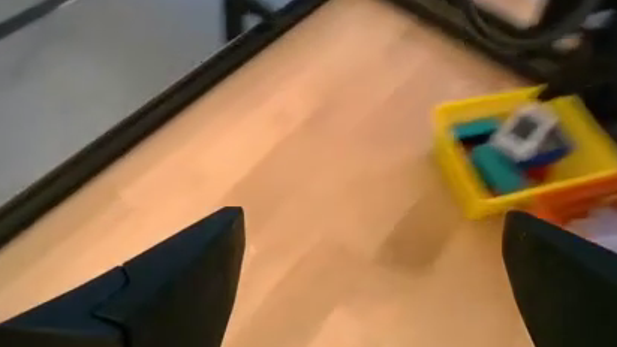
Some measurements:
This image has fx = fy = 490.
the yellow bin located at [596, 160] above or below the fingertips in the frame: above
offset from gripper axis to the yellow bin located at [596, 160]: 25.1 cm to the right, 11.8 cm down
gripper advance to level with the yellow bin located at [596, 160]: 33.9 cm
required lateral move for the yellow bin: right
